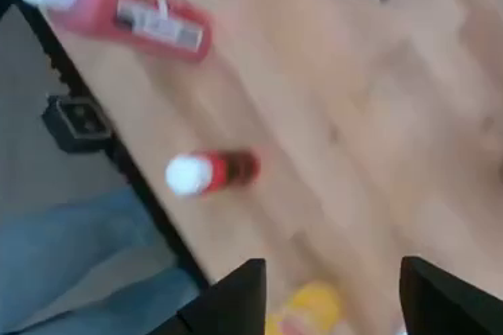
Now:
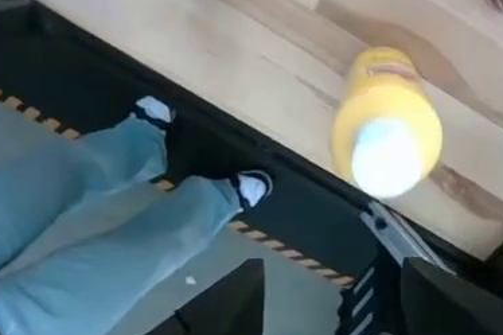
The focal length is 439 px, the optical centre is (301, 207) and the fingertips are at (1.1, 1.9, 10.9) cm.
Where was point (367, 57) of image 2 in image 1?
[304, 294]
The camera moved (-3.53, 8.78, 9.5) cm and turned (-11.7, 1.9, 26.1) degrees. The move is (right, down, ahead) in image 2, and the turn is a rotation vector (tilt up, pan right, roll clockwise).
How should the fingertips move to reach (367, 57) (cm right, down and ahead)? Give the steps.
In image 1: (304, 294)
Lens distortion: small
Corrected for the turn = (304, 294) rotated by (11.7, -1.9, -26.1) degrees = (307, 200)
Disparity in y = 200 − 57 = 143 px
Pixels from centre = 200 − 207 = -7 px
Depth = (focal length × move down − pixels from centre × move ahead) / disparity = (439 × 8.78 − (-7) × 9.5) / 143 = (3854.42 − (-66.5)) / 143 = 3920.92 / 143 = 27.4 cm
Right of the camera = (x − centre x) × depth / focal length = (367 − 301) × 27.4 / 439 = 4.1 cm
Down from the camera = (y − centre y) × depth / focal length = (57 − 207) × 27.4 / 439 = -9.4 cm
Offset = (right, down, depth) − fingertips = (4.1, -9.4, 27.4) − (1.1, 1.9, 10.9) = (3.0, -11.3, 16.5) cm
Between the fingers? no
